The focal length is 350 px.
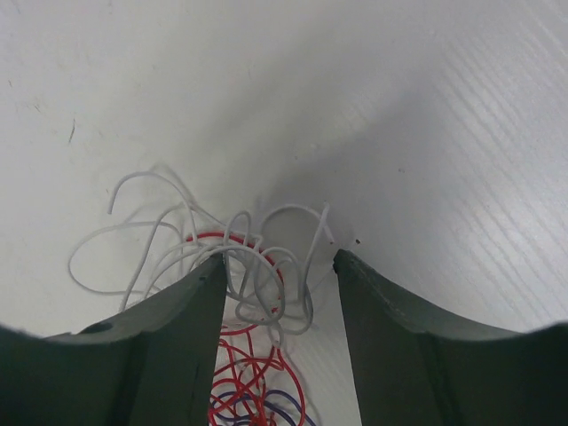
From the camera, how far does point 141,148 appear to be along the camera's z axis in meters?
0.17

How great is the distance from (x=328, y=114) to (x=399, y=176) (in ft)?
0.12

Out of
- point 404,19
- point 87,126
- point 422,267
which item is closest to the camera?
point 404,19

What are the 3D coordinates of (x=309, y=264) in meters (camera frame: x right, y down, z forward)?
(0.011, 0.022, 0.159)

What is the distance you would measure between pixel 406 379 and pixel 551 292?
96 mm

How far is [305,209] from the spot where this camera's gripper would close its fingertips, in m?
0.02

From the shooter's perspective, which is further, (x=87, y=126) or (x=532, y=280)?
(x=87, y=126)

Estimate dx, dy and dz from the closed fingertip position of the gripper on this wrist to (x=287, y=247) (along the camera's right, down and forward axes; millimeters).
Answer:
(3, -4, 11)

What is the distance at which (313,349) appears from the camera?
169mm

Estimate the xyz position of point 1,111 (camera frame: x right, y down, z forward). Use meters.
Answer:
(-0.163, -0.061, 0.197)

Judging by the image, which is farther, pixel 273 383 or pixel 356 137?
pixel 273 383

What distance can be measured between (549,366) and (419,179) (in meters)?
0.10

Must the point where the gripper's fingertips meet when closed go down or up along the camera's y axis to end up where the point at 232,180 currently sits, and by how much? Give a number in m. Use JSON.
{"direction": "up", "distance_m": 0.035}

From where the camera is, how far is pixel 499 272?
133mm

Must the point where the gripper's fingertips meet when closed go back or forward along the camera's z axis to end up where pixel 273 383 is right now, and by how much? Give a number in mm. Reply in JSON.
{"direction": "forward", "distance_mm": 34}

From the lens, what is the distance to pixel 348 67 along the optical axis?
132 mm

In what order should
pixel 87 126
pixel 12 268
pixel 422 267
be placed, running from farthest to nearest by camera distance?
1. pixel 12 268
2. pixel 87 126
3. pixel 422 267

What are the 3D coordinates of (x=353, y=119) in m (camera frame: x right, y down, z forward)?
(0.027, -0.039, 0.136)

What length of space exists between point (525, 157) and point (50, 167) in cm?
23.2

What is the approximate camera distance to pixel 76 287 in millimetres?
215

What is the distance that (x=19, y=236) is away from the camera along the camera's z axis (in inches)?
8.67

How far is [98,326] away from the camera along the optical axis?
0.08 meters

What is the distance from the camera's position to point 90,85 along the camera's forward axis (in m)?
0.17

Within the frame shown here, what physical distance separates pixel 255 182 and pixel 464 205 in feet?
0.28

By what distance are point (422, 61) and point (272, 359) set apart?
152 millimetres

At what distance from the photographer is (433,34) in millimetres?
120

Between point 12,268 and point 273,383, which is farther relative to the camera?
point 12,268
